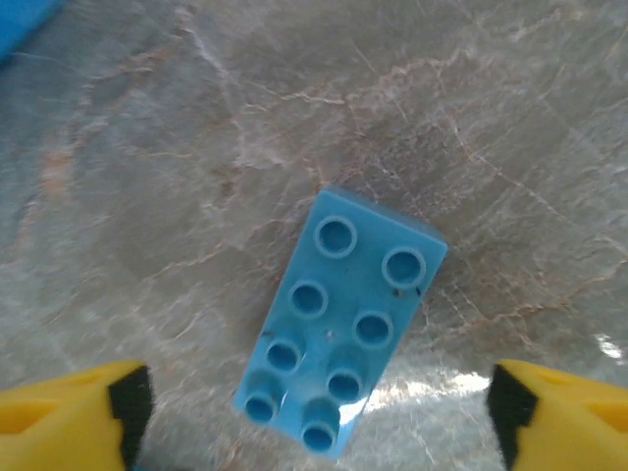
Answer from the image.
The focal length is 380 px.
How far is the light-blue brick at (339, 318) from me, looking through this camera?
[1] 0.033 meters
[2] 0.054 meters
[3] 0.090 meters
3
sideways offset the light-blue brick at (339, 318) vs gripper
0.005 meters right
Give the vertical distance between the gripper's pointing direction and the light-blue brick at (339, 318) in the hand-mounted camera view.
0.015 meters up
